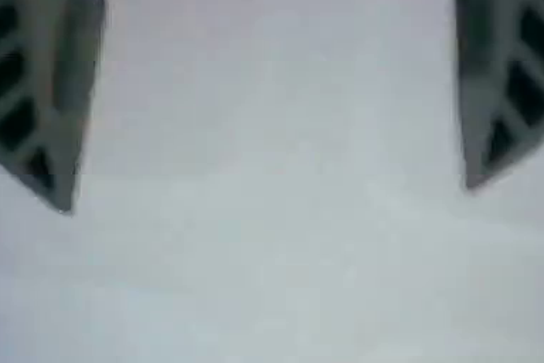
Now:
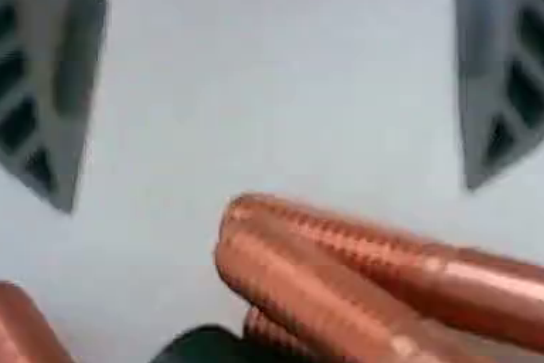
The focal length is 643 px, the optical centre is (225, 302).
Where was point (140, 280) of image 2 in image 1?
out of view
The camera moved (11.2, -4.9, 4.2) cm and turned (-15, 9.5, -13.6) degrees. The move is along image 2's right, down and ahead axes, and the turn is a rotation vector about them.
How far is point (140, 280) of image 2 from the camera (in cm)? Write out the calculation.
Same point in image 1: out of view, so can't triangulate
Estimated depth ≈ 16.5 cm
